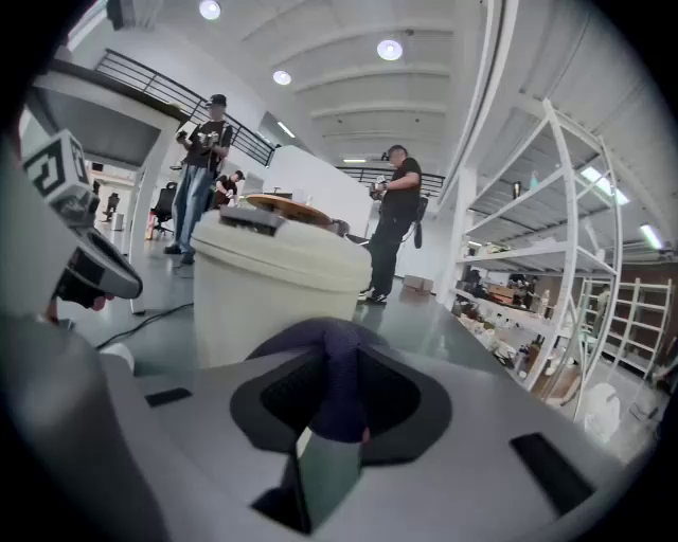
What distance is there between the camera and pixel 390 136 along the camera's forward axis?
535.1 cm

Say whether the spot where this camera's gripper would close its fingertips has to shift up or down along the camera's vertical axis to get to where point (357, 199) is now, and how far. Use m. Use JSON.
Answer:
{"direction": "up", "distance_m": 1.650}

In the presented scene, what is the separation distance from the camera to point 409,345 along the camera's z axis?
79.2cm

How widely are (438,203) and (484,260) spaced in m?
3.681

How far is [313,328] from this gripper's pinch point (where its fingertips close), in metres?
0.015

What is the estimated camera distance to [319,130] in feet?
19.875

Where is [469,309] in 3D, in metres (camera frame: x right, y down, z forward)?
(1.861, 0.638, 1.887)

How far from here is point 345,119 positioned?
508.8 cm

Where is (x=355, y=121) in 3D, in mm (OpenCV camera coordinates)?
(601, -5803, 5109)

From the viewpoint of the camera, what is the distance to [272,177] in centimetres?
466.8

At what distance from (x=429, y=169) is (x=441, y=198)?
3999 mm

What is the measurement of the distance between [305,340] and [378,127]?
7.636 m

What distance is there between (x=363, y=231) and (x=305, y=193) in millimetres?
1992

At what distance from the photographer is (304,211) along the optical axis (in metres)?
1.505

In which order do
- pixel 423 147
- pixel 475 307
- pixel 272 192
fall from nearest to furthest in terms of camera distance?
pixel 475 307 < pixel 272 192 < pixel 423 147

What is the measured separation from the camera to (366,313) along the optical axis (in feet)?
3.879

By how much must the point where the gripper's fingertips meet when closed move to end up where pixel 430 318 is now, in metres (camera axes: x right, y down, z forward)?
(0.883, 0.460, 1.286)

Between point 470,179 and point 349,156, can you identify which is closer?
point 470,179

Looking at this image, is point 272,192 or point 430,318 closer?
point 430,318

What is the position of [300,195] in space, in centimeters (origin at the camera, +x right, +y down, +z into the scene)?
(-104.5, -183.1, 390.5)

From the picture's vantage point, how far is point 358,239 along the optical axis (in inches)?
112.76

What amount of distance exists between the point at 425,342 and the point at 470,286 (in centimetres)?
132.1

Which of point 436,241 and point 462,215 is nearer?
point 462,215

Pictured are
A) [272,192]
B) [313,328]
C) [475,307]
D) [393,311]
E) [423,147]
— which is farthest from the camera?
[423,147]

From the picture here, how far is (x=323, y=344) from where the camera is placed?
10.1 cm

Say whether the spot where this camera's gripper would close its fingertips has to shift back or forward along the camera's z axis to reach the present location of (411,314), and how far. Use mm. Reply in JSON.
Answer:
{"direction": "forward", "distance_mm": 1281}

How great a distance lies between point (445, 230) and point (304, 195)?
4.821 meters
